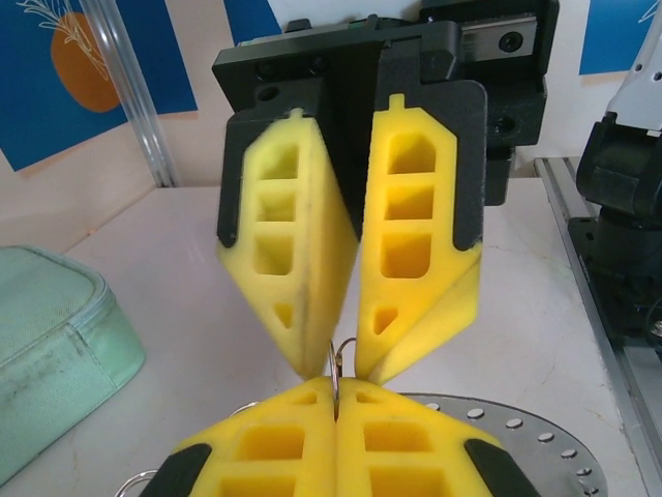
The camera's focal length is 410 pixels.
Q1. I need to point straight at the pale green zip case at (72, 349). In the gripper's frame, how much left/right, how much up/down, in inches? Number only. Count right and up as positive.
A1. -8.3, -5.6

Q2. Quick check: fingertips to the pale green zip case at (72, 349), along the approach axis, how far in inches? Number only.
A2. 7.3

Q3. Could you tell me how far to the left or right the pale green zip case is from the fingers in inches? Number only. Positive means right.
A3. -8.3

